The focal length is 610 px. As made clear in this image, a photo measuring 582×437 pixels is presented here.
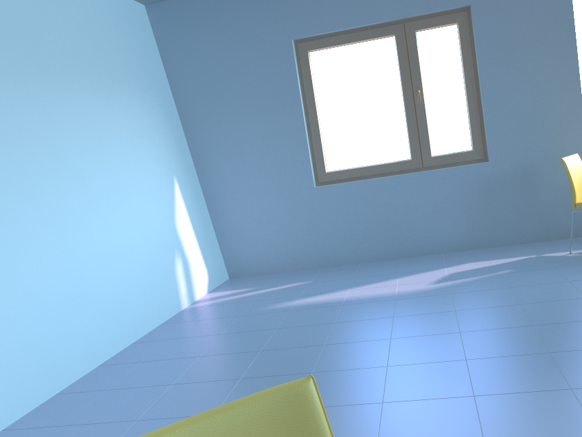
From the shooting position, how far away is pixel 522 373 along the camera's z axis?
2.44 m

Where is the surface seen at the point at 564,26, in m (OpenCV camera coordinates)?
(2.14, -1.50, 4.70)

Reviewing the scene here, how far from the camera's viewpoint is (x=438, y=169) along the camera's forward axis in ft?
16.5

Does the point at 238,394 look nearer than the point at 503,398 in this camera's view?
No

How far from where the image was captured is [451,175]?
5.02 meters

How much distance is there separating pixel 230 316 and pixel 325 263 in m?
1.41

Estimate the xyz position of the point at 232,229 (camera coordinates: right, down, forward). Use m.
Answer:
(-0.52, 0.10, 5.47)

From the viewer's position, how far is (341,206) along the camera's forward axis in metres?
5.24

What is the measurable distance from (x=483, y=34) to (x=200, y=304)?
10.2 feet

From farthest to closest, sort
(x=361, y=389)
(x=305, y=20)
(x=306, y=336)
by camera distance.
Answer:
1. (x=305, y=20)
2. (x=306, y=336)
3. (x=361, y=389)

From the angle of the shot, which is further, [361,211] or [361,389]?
[361,211]

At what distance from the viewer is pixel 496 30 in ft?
15.8

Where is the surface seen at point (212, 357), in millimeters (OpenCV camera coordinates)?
(-431, 758, 3315)

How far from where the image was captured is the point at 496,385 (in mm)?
2363

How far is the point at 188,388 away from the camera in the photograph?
290cm

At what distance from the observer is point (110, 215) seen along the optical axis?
3.85 metres

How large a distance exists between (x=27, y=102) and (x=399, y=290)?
2563 mm

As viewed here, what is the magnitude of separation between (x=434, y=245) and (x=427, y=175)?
0.60 metres

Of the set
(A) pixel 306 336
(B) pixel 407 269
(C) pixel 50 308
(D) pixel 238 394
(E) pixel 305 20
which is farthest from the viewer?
(E) pixel 305 20

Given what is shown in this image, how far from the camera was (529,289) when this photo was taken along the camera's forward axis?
11.9 ft

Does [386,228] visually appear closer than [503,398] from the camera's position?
No

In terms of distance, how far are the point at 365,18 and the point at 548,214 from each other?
2.20 meters

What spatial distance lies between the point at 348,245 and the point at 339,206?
350mm
